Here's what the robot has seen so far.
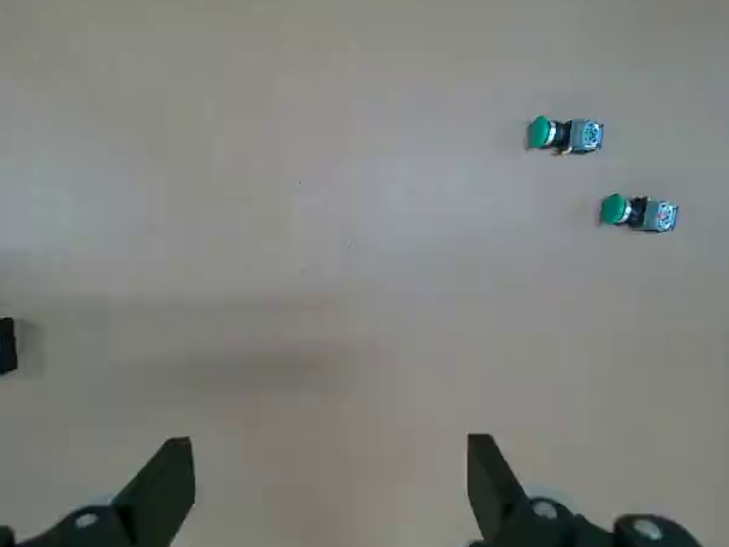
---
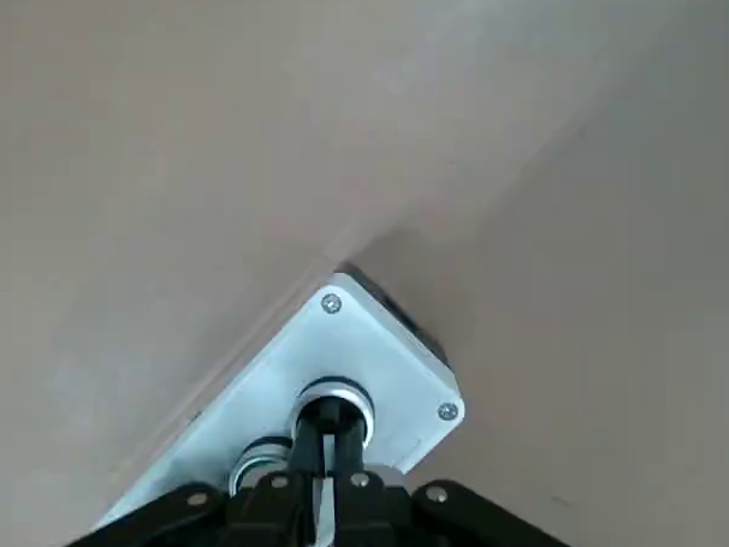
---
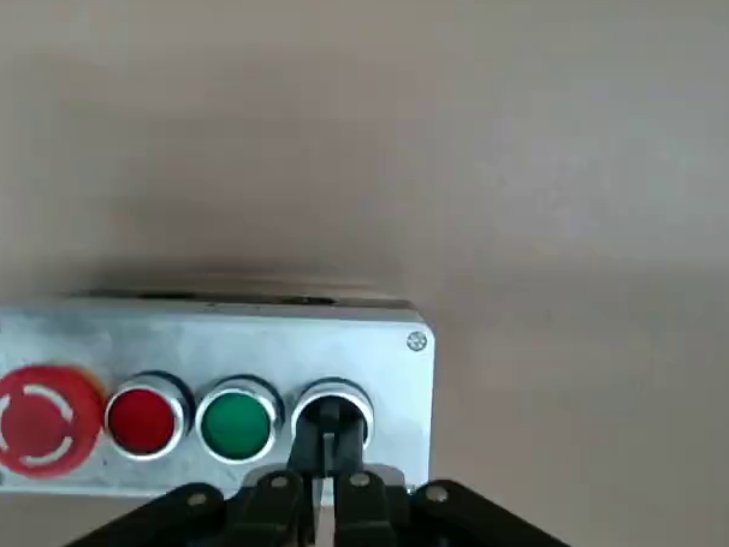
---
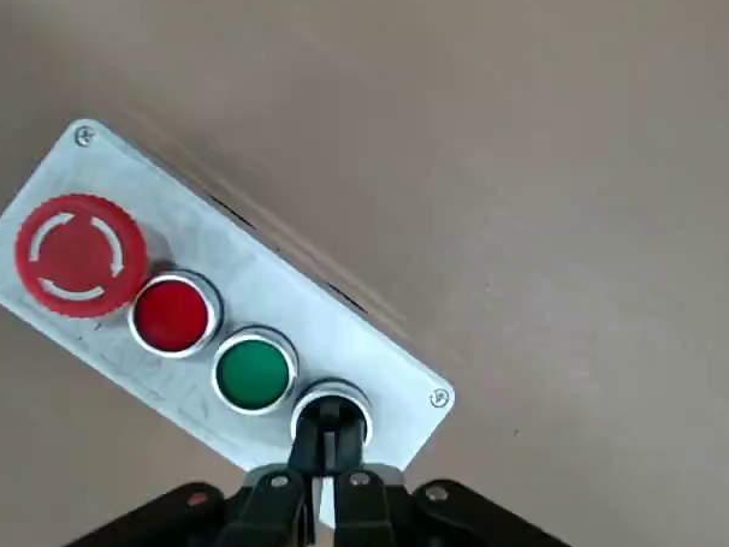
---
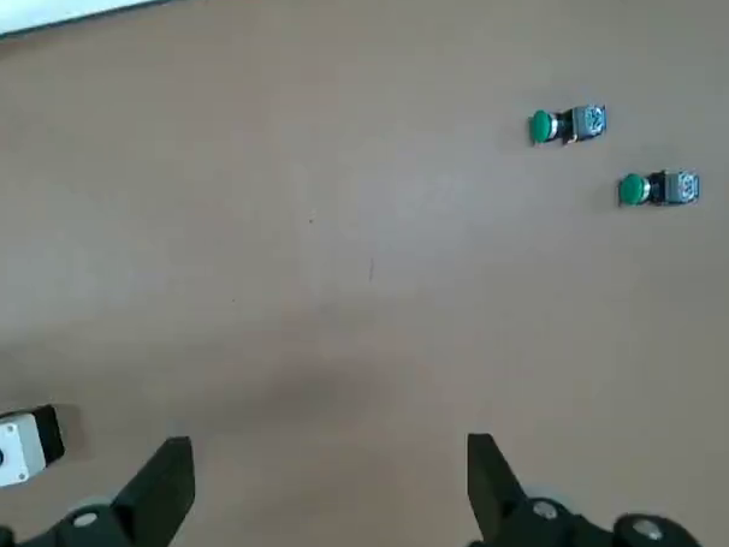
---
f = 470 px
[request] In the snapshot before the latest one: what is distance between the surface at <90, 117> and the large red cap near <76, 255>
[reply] Approx. 110 mm.
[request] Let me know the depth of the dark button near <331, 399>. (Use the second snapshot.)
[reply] Approx. 160 mm.
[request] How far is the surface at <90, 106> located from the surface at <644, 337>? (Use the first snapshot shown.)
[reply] Approx. 760 mm.
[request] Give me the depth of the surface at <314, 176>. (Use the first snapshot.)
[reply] Approx. 582 mm.
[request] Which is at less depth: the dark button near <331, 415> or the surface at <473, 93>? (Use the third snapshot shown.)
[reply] The dark button near <331, 415>.
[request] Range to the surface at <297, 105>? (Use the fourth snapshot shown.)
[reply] Approx. 223 mm.
